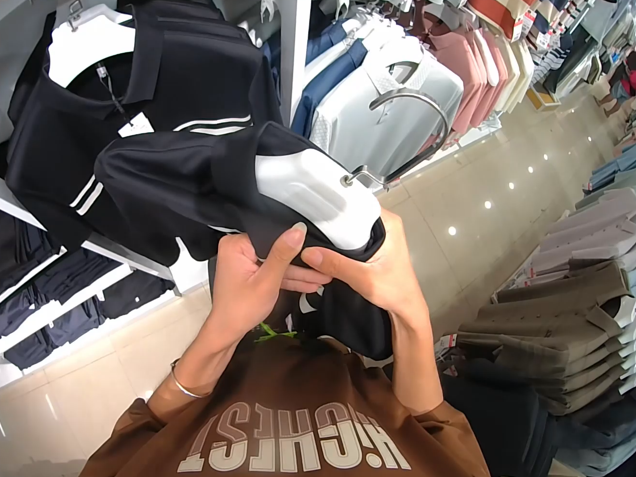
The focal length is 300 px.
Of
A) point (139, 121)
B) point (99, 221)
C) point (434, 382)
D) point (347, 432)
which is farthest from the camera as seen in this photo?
point (99, 221)

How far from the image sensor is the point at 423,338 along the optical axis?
27.8cm

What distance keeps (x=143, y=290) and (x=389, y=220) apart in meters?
1.283

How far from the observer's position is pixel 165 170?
24.3 centimetres

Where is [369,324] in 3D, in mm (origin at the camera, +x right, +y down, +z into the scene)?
(59, 95, 320)

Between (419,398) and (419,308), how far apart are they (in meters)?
0.133

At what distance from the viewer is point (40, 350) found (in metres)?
0.962

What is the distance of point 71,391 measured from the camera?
1.111 meters

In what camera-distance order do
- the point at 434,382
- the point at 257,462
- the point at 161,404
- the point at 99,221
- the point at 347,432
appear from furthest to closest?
the point at 99,221, the point at 434,382, the point at 161,404, the point at 347,432, the point at 257,462

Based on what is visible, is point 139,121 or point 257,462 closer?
point 257,462

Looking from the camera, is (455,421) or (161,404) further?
(455,421)

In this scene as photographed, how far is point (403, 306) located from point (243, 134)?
199 mm

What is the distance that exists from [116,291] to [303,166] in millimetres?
1322

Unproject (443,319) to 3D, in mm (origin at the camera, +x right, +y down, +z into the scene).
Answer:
(686, 415, 1442)

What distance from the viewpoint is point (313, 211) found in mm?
253

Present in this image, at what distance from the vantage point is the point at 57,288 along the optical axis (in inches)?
28.40

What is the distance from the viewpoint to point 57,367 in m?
1.095

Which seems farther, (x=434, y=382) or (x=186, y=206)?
(x=434, y=382)

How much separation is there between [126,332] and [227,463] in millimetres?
1406

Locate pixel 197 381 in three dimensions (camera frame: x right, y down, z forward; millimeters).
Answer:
(-121, 149, 263)

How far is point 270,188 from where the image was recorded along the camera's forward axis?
24.6 cm

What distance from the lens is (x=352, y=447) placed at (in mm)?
197

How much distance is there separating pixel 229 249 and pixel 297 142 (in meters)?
0.107
